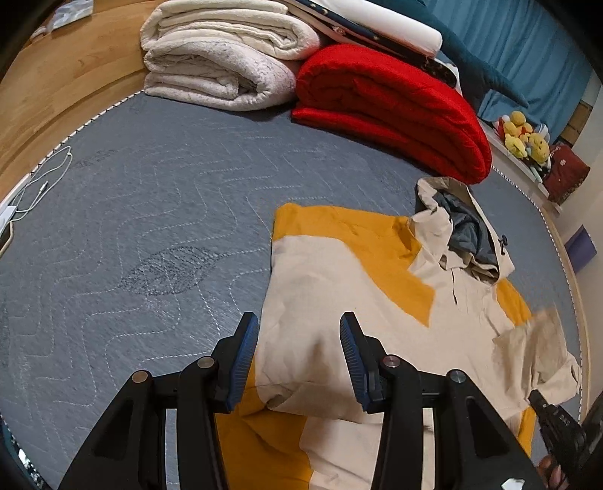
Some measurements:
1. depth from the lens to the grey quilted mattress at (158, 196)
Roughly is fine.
Roughly 321 millimeters
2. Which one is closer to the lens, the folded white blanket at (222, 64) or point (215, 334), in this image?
Point (215, 334)
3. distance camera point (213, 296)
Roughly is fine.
Roughly 257 millimeters
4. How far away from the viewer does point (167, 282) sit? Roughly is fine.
Roughly 252 millimeters
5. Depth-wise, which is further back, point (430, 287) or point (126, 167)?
Point (126, 167)
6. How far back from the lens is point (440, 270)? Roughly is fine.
Roughly 316 millimeters
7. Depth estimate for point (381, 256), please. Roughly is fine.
Roughly 313 millimeters
